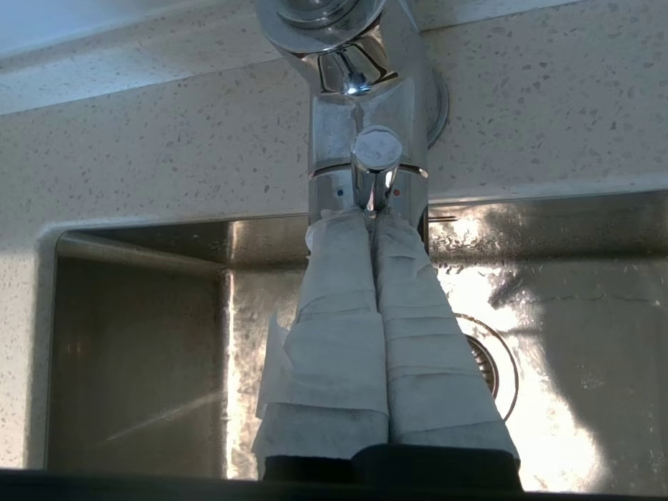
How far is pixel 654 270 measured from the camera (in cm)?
39.0

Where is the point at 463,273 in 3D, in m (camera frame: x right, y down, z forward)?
(0.123, 0.022, 0.446)

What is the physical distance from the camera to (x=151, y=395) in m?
0.407

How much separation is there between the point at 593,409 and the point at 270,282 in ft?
1.063

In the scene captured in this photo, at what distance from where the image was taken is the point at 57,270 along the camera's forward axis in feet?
1.089

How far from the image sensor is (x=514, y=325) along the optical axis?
0.427 meters

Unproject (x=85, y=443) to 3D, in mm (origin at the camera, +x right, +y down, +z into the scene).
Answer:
(-187, 145, 340)

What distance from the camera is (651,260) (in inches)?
15.37

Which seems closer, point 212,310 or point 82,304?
point 82,304

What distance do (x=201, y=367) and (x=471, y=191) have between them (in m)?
0.345

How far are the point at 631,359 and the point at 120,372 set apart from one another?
0.426 m

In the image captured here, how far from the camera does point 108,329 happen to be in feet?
1.212

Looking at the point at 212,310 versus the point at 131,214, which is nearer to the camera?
the point at 131,214

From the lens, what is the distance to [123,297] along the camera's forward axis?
1.269 feet

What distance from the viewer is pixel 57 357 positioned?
32.5 centimetres

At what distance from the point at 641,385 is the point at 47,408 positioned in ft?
1.507

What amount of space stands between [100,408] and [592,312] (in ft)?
1.367

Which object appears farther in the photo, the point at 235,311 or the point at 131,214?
the point at 235,311

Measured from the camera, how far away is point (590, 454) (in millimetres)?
393

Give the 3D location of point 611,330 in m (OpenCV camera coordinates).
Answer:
(0.237, 0.068, 0.398)

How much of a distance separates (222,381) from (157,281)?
14.8cm
